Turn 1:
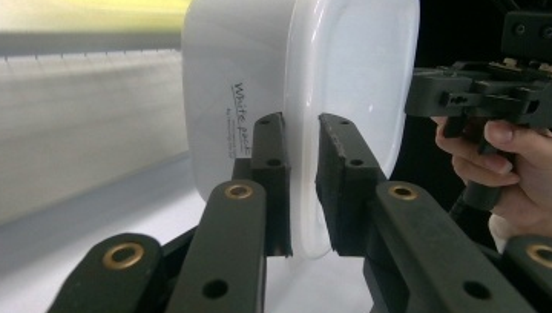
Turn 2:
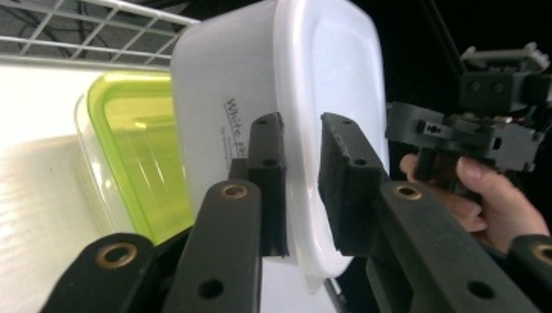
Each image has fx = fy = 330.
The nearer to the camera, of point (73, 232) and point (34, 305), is point (34, 305).
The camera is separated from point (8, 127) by 16 centimetres.
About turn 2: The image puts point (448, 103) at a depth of 115 centimetres.
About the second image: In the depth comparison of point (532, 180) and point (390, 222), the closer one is point (390, 222).
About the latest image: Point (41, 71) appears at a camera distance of 18 centimetres.
